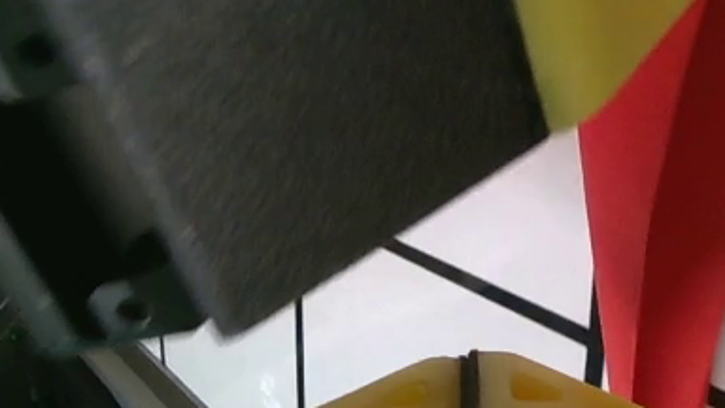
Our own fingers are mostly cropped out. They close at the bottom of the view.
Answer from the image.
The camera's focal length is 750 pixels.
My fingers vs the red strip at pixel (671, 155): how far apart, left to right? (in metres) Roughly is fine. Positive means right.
0.03

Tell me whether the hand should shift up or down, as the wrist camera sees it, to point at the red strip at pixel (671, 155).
up

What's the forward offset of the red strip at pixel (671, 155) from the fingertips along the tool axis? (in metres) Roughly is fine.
0.04

